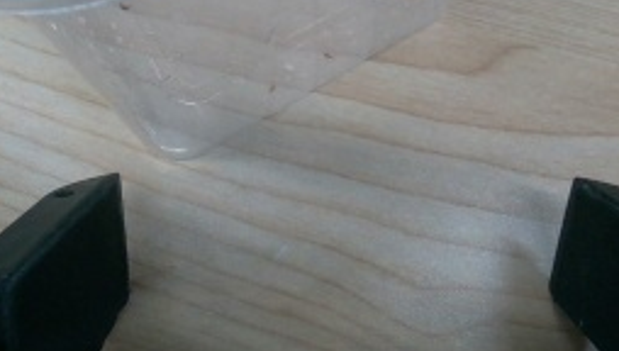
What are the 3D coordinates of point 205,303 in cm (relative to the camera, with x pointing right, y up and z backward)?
(-2.0, -2.5, -10.1)

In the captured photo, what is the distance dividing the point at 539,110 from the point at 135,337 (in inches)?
3.96

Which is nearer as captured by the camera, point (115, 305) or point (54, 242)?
point (54, 242)

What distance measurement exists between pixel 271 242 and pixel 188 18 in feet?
0.213

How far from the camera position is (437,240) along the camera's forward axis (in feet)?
0.357

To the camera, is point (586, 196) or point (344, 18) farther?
point (344, 18)

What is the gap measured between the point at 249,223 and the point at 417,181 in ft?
0.121

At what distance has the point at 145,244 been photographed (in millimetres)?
106

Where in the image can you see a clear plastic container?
(198,6)

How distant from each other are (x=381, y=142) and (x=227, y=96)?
3.7 centimetres

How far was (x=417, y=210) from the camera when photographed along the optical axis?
4.40 inches

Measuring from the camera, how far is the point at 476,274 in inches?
4.17

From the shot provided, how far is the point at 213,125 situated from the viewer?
12.0cm

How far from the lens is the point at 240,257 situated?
10.6 cm

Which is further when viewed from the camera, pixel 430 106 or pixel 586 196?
pixel 430 106

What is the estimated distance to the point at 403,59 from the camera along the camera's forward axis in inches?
5.15

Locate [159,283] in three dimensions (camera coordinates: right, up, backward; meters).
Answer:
(-0.030, -0.021, -0.103)

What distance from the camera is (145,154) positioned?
4.56 inches
